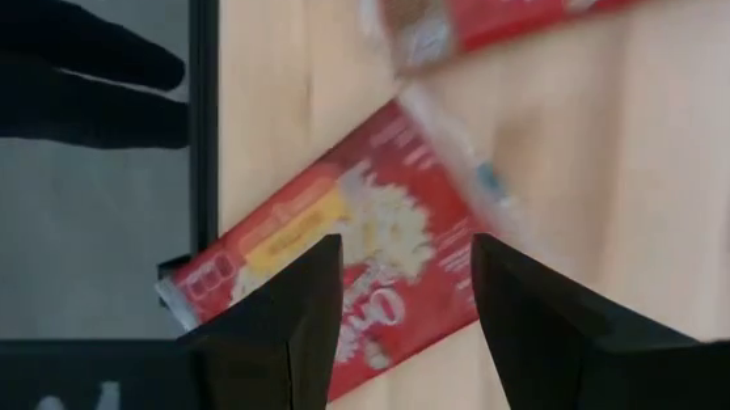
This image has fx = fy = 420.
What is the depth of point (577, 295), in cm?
7.1
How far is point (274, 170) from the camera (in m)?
0.229
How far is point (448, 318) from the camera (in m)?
0.194
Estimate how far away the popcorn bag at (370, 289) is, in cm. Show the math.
Physical size ≈ 10.3 cm
Endpoints: (287, 183), (418, 350)
Apparent size = √((418 - 287)² + (350 - 183)²) = 212 px
Depth = focal length × physical size / apparent size = 420 × 10.3 / 212 = 20.4 cm
